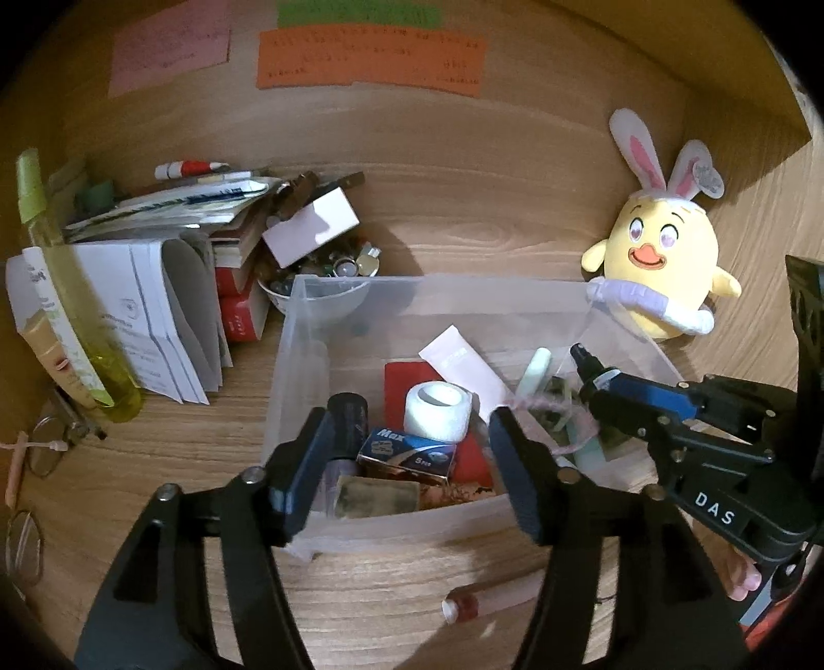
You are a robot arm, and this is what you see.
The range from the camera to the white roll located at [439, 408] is 7 in.
